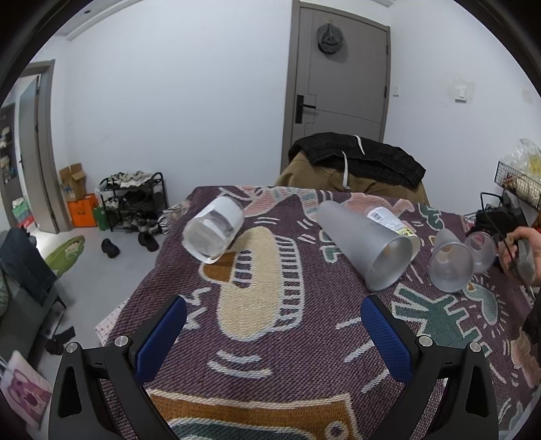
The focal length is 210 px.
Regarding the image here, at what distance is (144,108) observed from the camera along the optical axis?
123.5 cm

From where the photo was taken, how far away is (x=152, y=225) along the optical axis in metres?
1.541

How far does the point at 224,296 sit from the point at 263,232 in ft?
0.506

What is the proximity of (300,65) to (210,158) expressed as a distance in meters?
1.034

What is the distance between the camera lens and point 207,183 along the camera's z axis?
165.5cm

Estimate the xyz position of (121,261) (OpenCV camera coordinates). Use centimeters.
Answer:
(-116.0, 19.9, 129.1)

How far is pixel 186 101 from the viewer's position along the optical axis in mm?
1268

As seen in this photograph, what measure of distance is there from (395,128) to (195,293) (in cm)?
177.0

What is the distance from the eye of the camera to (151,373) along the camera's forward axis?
0.060 metres

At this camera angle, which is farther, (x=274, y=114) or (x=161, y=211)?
(x=161, y=211)

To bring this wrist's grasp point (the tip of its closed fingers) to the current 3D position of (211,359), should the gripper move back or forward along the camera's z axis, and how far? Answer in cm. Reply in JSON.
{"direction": "forward", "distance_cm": 3.6}

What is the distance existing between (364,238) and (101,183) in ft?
6.494

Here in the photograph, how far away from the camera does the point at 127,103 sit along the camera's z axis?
3.846 ft

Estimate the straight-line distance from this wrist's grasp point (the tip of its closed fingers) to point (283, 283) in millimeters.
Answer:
138

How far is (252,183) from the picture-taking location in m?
1.682

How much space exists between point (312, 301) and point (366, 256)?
86 mm

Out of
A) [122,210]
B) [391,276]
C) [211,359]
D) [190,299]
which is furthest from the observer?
[122,210]

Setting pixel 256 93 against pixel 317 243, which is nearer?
pixel 317 243

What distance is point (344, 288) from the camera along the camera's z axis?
259mm

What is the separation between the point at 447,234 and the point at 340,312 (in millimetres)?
272

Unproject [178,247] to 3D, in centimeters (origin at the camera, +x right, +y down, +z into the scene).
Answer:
(-12.9, 1.7, 26.6)

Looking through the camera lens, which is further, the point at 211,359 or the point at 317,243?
the point at 317,243

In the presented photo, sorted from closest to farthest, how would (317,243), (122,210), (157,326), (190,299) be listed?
(157,326) → (190,299) → (317,243) → (122,210)

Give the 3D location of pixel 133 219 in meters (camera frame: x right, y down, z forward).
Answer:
(-1.254, -0.138, 1.568)

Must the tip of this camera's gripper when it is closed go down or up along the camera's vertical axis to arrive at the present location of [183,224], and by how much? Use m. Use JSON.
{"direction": "up", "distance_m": 0.051}

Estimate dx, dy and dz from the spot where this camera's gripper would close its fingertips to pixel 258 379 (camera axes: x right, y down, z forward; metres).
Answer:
(-0.012, 0.094, 0.023)

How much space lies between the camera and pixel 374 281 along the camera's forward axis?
24.8 centimetres
